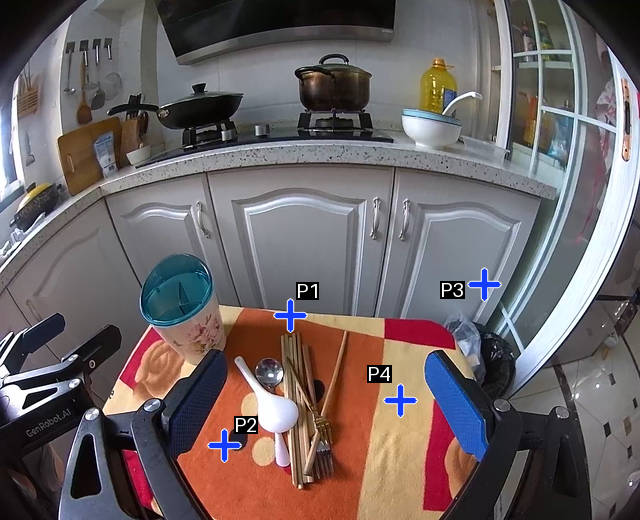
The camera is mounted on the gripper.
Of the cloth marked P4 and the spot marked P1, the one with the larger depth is the spot marked P1.
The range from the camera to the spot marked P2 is 25.5 cm.
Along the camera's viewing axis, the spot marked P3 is 64.9 cm out.
